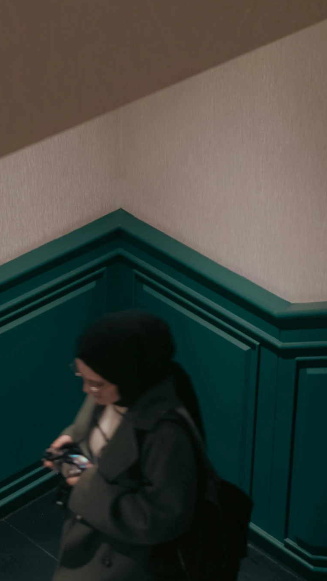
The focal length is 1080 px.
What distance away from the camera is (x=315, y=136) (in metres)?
4.51

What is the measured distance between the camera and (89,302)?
5.39 meters

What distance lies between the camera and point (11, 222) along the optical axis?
4.98m

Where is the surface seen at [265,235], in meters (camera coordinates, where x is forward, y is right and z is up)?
(4.81, 0.45, 0.24)

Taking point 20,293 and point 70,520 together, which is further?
point 20,293

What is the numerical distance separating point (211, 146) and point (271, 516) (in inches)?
69.3

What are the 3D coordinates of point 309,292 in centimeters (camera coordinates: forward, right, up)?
(471, 63, -1)

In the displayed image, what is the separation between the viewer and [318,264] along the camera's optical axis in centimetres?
467

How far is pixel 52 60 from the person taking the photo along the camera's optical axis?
1.47m

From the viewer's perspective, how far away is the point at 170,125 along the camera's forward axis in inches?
199

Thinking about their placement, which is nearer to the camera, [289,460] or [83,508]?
[83,508]

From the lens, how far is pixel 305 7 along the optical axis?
1.77 m

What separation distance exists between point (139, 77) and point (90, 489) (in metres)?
2.30

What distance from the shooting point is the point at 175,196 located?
16.8 feet

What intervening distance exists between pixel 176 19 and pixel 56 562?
3972 millimetres

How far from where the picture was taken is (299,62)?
14.6ft

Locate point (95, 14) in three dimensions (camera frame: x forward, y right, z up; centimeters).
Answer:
(151, -9, 38)

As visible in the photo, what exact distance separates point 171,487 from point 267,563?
6.09 feet

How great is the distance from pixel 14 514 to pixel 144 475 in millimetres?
2051

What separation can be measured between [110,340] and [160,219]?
185cm

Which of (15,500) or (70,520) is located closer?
(70,520)
